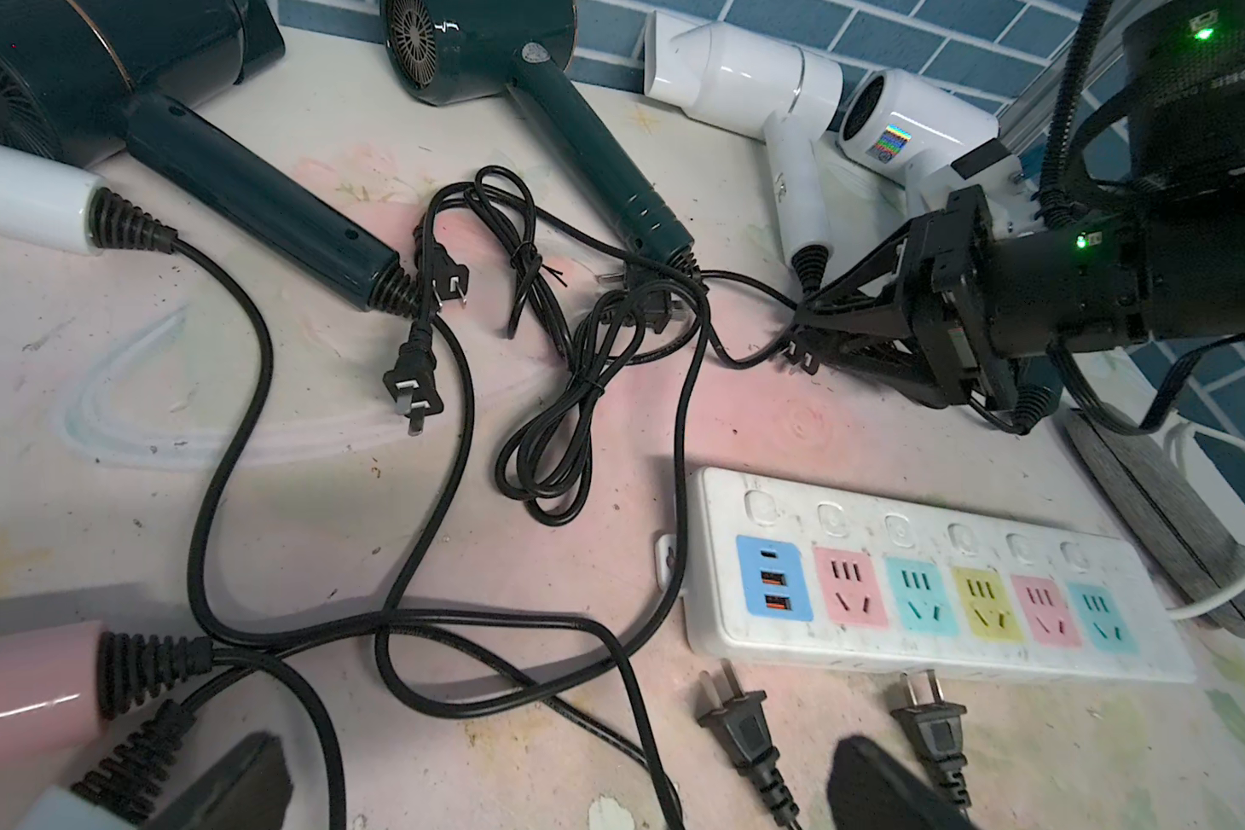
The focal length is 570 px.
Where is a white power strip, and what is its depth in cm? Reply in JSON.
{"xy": [826, 576], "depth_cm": 26.0}
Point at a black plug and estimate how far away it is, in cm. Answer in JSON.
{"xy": [929, 722], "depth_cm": 25.8}
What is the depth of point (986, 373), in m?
0.283
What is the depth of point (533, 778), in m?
0.212
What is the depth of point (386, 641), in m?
0.208
